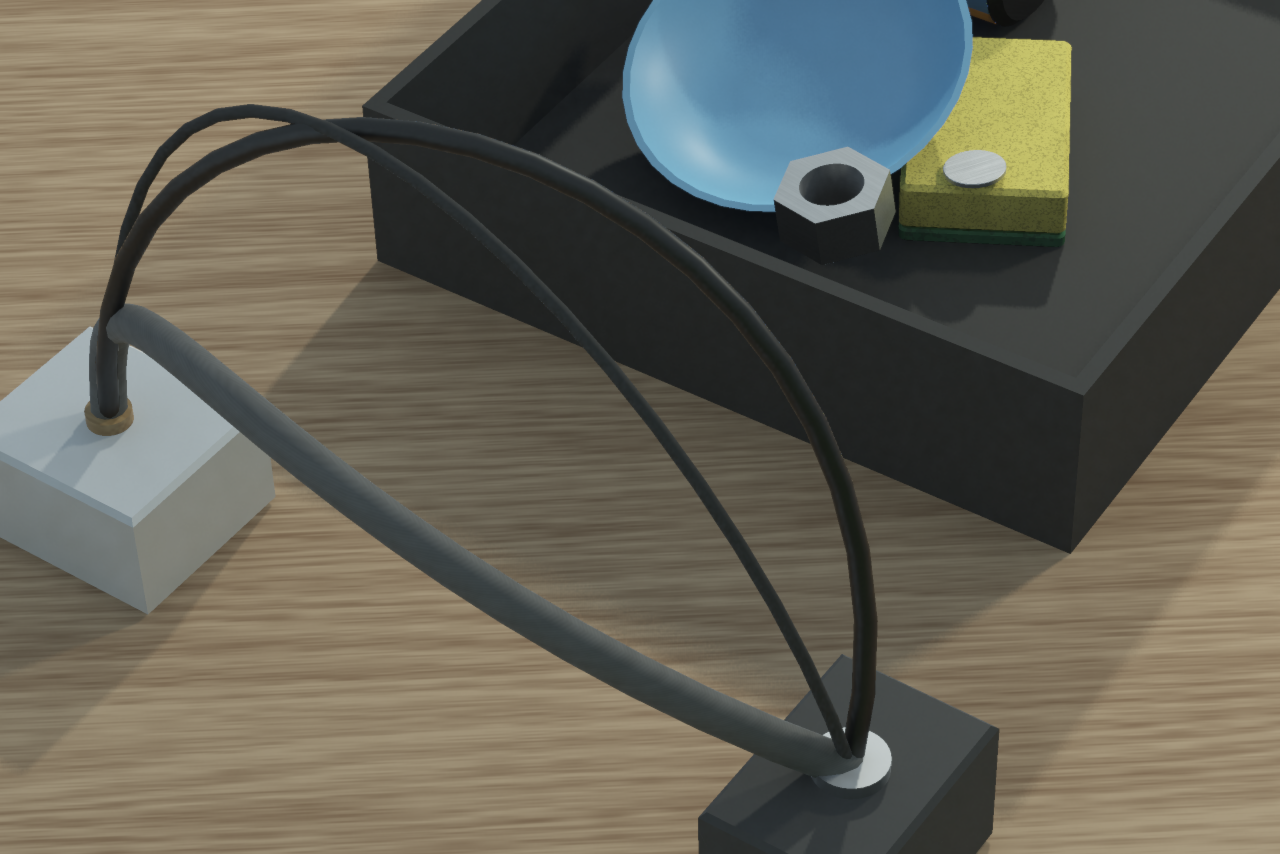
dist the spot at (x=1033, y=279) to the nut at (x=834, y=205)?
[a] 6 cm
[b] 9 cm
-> [b] 9 cm
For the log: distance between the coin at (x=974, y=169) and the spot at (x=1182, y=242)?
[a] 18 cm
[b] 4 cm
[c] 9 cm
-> [c] 9 cm
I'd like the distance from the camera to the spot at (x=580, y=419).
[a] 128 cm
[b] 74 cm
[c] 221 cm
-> [a] 128 cm
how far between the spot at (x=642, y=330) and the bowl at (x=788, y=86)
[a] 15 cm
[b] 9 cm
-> [a] 15 cm
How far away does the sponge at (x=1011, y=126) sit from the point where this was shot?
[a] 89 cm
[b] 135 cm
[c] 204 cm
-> [b] 135 cm
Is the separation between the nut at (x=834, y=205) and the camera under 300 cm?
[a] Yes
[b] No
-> [a] Yes
